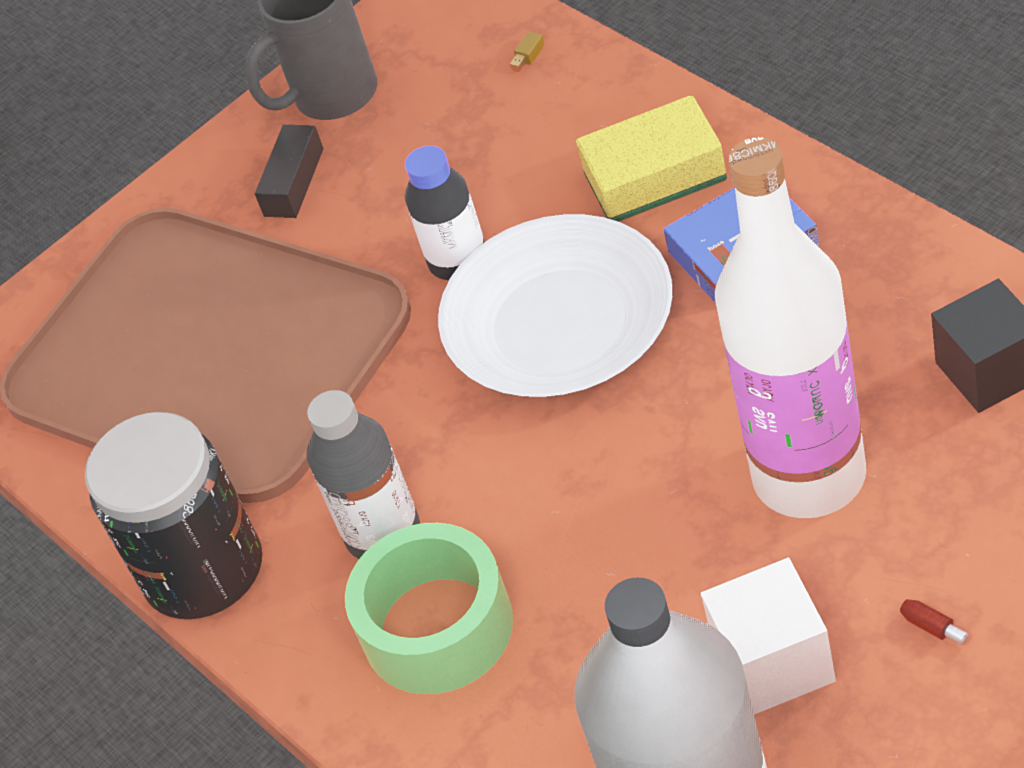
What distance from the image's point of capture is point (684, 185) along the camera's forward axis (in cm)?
168.6

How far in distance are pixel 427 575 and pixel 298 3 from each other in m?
0.533

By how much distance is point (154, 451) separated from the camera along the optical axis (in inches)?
57.98

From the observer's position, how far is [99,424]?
5.468 ft

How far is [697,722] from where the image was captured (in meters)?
1.133

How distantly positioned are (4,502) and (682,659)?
171.6 centimetres

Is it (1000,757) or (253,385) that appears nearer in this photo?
(1000,757)

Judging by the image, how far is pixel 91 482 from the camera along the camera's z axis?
146.7 centimetres

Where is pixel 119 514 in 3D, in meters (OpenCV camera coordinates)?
(-0.249, 0.083, 1.453)

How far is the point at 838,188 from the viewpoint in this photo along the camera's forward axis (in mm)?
1670

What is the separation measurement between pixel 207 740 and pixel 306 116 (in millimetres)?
858

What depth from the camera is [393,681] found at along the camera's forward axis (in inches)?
57.88

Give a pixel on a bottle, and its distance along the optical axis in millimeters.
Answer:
(357, 473), 1469 millimeters

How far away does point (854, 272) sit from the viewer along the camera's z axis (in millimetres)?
1617

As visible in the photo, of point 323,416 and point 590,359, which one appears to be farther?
point 590,359

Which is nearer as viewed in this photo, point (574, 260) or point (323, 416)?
point (323, 416)

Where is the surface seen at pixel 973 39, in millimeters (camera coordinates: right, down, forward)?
(576, -430, 2854)

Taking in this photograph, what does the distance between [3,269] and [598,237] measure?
1.470 metres
